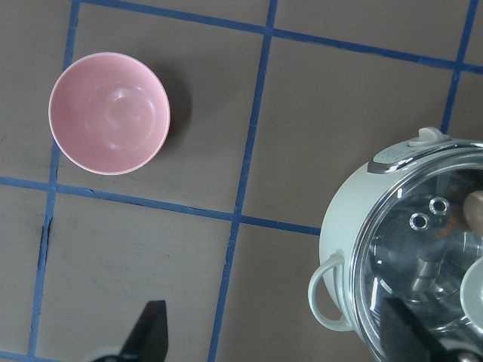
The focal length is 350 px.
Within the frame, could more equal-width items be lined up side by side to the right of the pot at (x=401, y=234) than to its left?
no
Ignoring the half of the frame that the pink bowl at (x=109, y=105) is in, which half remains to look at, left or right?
right
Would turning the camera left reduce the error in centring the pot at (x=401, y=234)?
no
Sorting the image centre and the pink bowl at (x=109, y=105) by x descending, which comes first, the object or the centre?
the centre
